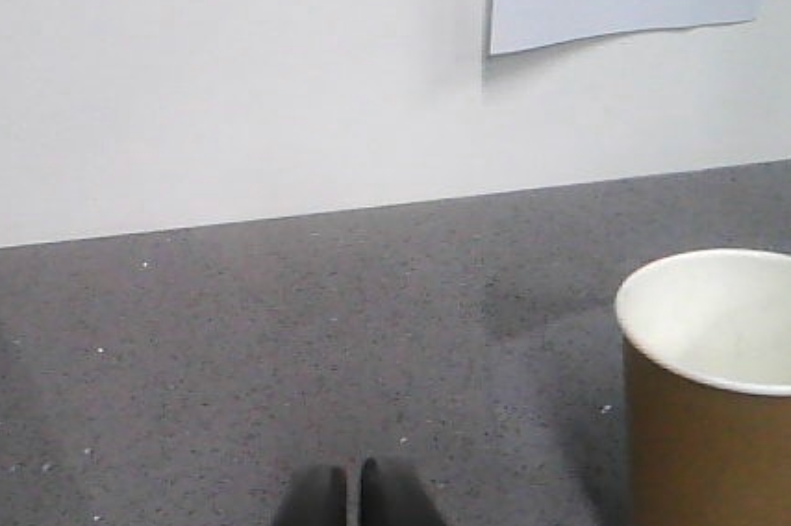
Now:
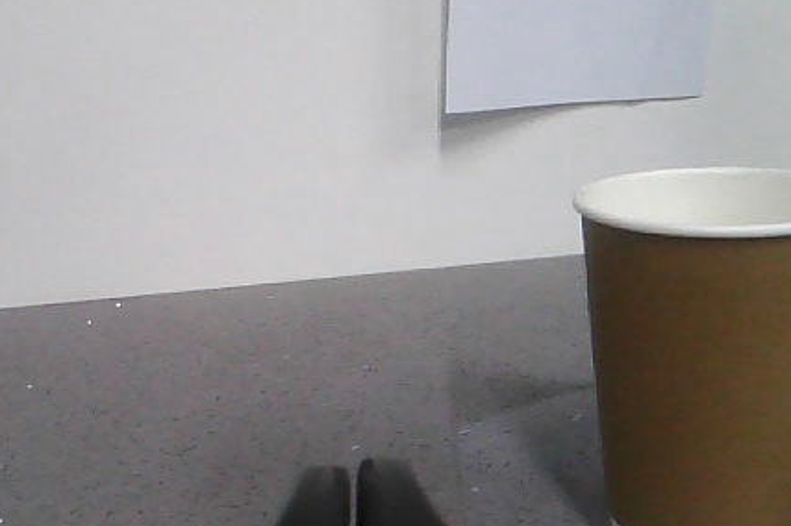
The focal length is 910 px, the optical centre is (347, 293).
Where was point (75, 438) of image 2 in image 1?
[152, 421]
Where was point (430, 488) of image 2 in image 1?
[473, 495]
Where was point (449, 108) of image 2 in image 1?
[493, 49]
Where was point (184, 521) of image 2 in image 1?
out of view
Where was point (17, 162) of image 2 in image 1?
[65, 105]
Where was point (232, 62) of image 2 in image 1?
[273, 0]
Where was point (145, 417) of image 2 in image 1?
[212, 396]
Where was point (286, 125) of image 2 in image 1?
[328, 61]
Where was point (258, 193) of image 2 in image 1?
[301, 128]
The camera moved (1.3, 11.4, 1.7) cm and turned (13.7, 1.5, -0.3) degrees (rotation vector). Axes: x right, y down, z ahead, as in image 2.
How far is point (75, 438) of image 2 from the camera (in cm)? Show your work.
In image 1: (152, 421)
Lens distortion: small
Without the rotation = (152, 421) rotated by (-13.7, -1.5, 0.3) degrees = (112, 656)
Disparity in y = 656 - 438 = 218 px
Pixels from centre = 656 - 293 = 363 px
Depth = (focal length * move down - pixels from centre * move ahead) / disparity = (910 * 11.4 - 363 * 1.7) / 218 = (10374 - 617.1) / 218 = 9756.9 / 218 = 44.8 cm
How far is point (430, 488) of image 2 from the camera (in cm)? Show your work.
In image 1: (473, 495)
Lens distortion: small
Without the rotation = (473, 495) rotated by (-13.7, -1.5, 0.3) degrees = (457, 741)
Disparity in y = 741 - 488 = 253 px
Pixels from centre = 741 - 293 = 448 px
Depth = (focal length * move down - pixels from centre * move ahead) / disparity = (910 * 11.4 - 448 * 1.7) / 253 = (10374 - 761.6) / 253 = 9612.4 / 253 = 38.0 cm
